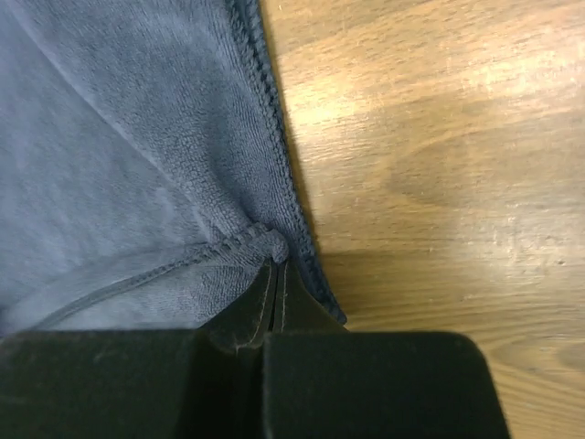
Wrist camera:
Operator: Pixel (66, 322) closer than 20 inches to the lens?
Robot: Yes.
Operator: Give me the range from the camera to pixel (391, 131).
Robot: Around 5.0 inches.
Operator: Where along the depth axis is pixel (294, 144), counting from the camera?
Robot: It's 5.5 inches away.
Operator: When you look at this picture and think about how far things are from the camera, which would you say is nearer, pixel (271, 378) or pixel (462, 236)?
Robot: Pixel (271, 378) is closer to the camera.
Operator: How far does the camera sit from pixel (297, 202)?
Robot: I'd say 5.6 inches.
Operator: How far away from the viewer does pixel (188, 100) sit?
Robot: It's 5.6 inches away.
